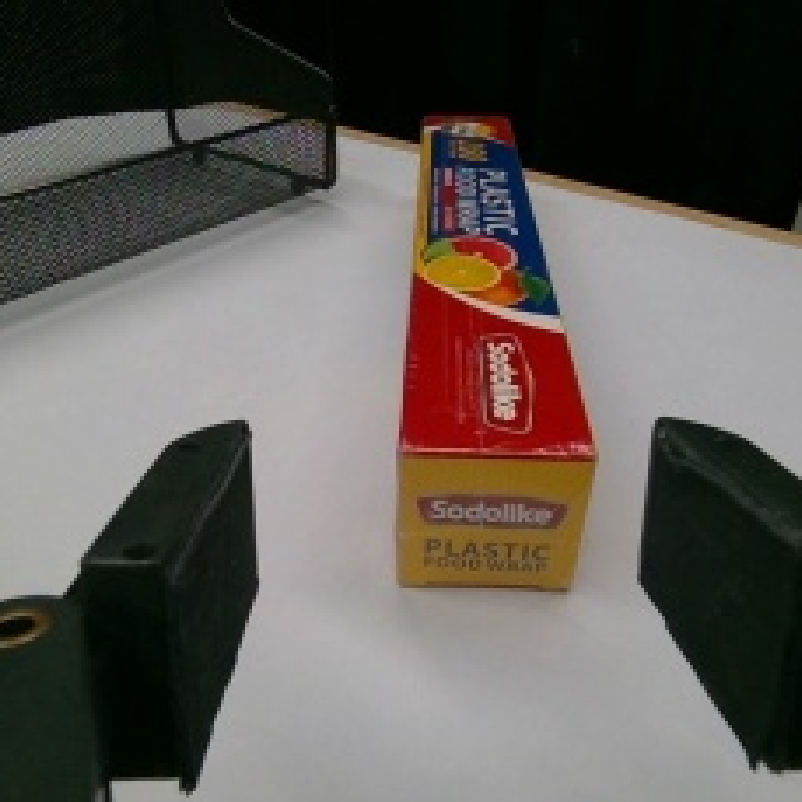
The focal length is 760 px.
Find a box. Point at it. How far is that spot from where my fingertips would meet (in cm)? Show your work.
Where the fingertips would meet: pixel (447, 464), depth: about 11.2 cm
Box: pixel (495, 422), depth: about 21.3 cm
Forward = object depth - fingertip depth = 21.3 - 11.2 = 10.1 cm
Right of the fingertips: about 2.1 cm
Down from the fingertips: about -0.6 cm
Total distance = sqrt(forward^2 + right^2 + down^2) = sqrt(10.1^2 + 2.1^2 + (-0.6)^2) = 10.3 cm
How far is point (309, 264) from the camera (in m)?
0.428
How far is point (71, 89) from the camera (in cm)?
50.7
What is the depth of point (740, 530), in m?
0.079
